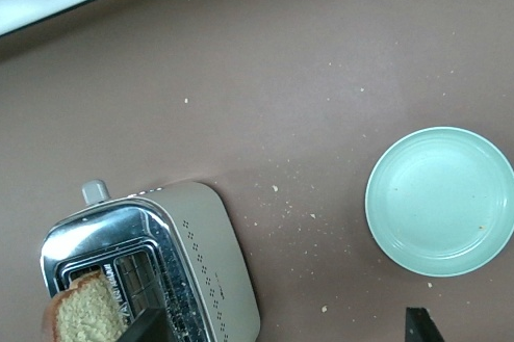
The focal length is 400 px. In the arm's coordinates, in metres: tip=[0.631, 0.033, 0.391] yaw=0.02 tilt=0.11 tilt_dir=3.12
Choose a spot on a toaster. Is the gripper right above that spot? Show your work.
Toaster: at (162, 244)
Spot straight below the gripper: (337, 184)
Gap right in the picture ≈ -0.164 m
Gap up in the picture ≈ -0.034 m
Picture right, in the arm's axes = (cos(yaw), sin(yaw)) = (cos(0.02), sin(0.02)) = (1.000, 0.020)
Picture up, in the arm's axes = (-sin(yaw), cos(yaw)) = (-0.020, 1.000)
Move = gap right × picture right + gap up × picture up = -0.164 × (1.000, 0.020) + (-0.034) × (-0.020, 1.000) = (-0.163, -0.037) m
Goal = tip + move = (0.631, 0.033) + (-0.163, -0.037) = (0.468, -0.004) m
Distance to move = √((-0.163)² + (-0.037)²) = 0.167 m
Lined up (within 0.02 m)? 0.167 ≥ 0.02, so no
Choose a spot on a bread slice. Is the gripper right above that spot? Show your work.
Bread slice: at (82, 322)
Spot straight below the gripper: (337, 184)
Gap right in the picture ≈ -0.237 m
Gap up in the picture ≈ -0.105 m
Picture right, in the arm's axes = (cos(yaw), sin(yaw)) = (cos(0.02), sin(0.02)) = (1.000, 0.020)
Picture up, in the arm's axes = (-sin(yaw), cos(yaw)) = (-0.020, 1.000)
Move = gap right × picture right + gap up × picture up = -0.237 × (1.000, 0.020) + (-0.105) × (-0.020, 1.000) = (-0.235, -0.110) m
Goal = tip + move = (0.631, 0.033) + (-0.235, -0.110) = (0.396, -0.077) m
Distance to move = √((-0.235)² + (-0.110)²) = 0.259 m
Lined up (within 0.02 m)? 0.259 ≥ 0.02, so no
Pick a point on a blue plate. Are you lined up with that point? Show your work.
Blue plate: at (442, 194)
Spot straight below the gripper: (337, 184)
Gap right in the picture ≈ 0.141 m
Gap up in the picture ≈ -0.015 m
Picture right, in the arm's axes = (cos(yaw), sin(yaw)) = (cos(0.02), sin(0.02)) = (1.000, 0.020)
Picture up, in the arm's axes = (-sin(yaw), cos(yaw)) = (-0.020, 1.000)
Move = gap right × picture right + gap up × picture up = 0.141 × (1.000, 0.020) + (-0.015) × (-0.020, 1.000) = (0.141, -0.012) m
Goal = tip + move = (0.631, 0.033) + (0.141, -0.012) = (0.772, 0.021) m
Distance to move = √(0.141² + (-0.012)²) = 0.142 m
Lined up (within 0.02 m)? 0.142 ≥ 0.02, so no
